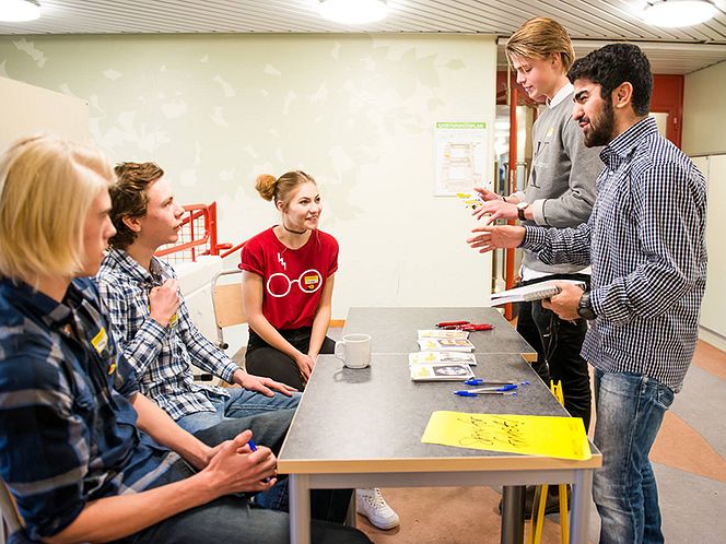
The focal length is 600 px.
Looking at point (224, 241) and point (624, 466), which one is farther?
point (224, 241)

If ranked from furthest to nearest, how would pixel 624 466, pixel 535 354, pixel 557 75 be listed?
pixel 557 75 > pixel 535 354 > pixel 624 466

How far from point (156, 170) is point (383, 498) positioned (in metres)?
1.53

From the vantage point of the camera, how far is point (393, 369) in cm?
170

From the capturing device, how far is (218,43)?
478 cm

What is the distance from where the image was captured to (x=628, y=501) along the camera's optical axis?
151 cm

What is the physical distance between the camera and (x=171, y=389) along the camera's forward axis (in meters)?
1.70

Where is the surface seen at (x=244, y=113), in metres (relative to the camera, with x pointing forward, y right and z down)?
(4.87, -0.95, -1.28)

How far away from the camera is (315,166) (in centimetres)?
493

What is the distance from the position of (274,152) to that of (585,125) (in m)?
3.58

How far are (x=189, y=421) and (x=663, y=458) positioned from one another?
2.30 meters

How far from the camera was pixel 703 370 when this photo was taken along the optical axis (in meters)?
4.20

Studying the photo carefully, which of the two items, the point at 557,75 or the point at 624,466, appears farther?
the point at 557,75

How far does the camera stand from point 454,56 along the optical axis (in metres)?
4.76

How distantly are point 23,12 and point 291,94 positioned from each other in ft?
6.13

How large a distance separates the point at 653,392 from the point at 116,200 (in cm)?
153

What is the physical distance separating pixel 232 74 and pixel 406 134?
1459mm

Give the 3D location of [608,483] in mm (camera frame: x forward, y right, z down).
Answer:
(1521, 622, 536)

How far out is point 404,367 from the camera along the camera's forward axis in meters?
1.72

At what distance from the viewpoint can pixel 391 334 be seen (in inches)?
82.8

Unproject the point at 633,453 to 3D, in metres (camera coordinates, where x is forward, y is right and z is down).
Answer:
(1.50, 0.68, 0.46)

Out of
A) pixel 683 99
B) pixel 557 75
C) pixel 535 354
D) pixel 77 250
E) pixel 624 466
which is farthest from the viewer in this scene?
pixel 683 99

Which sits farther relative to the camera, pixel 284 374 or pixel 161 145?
pixel 161 145
